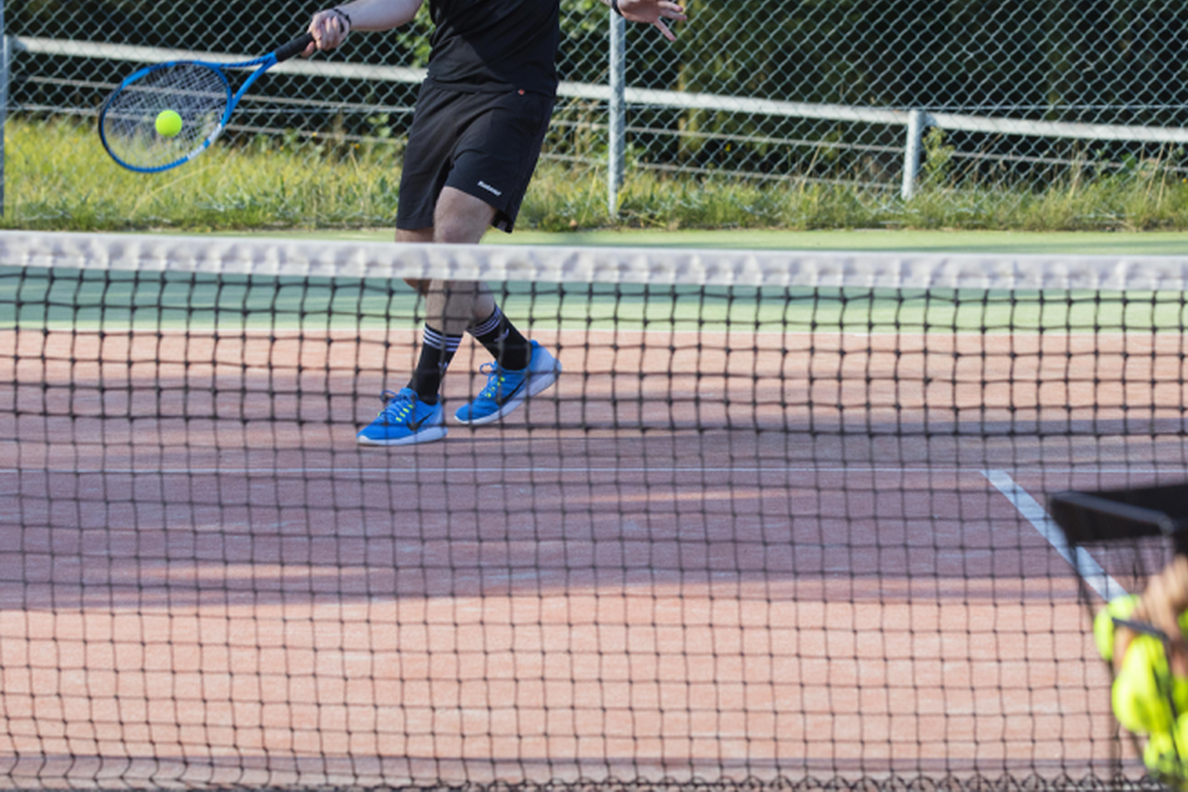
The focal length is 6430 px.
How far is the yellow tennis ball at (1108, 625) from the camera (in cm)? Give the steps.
Edge pixels: (1131, 594), (1101, 658)
Physical size ≈ 10.5 cm
Apparent size = sqrt((1131 - 1101)^2 + (658 - 594)^2) = 71 px
Depth = focal length * physical size / apparent size = 6430 * 10.5 / 71 = 950.9 cm
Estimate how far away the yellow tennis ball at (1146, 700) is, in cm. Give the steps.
Edge pixels: (1142, 666), (1142, 734)
Physical size ≈ 9.8 cm
Apparent size = 734 - 666 = 68 px
Depth = focal length * physical size / apparent size = 6430 * 9.8 / 68 = 926.7 cm
